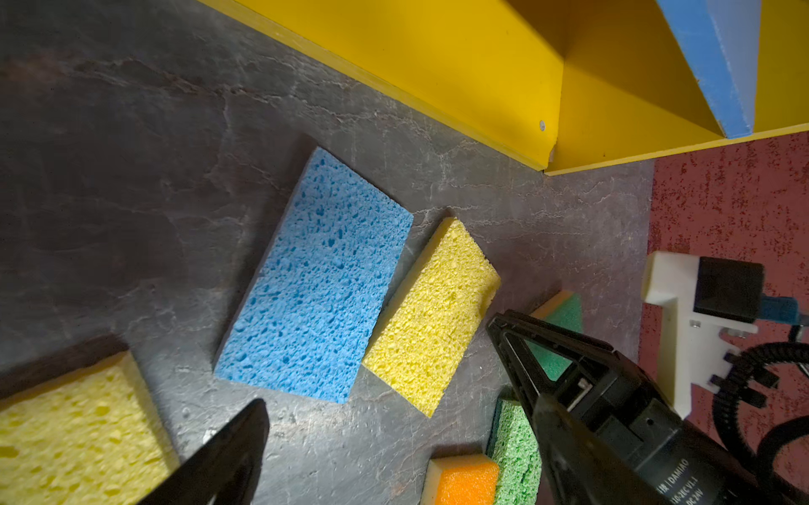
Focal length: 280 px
The yellow sponge at (x=431, y=314) — real length? No need to be exact. I'd put the yellow sponge at (x=431, y=314) at 5 in.
Find the distance between the yellow sponge at (x=431, y=314) and the camera. No need to be exact. I'd say 8 in.
What's the length of the vector from the blue sponge at (x=319, y=280) to the yellow sponge at (x=431, y=314)? No need to be exact. Somewhere around 3 in.
Depth reading at the blue sponge at (x=319, y=280)? No need to be exact. 6 in from the camera.
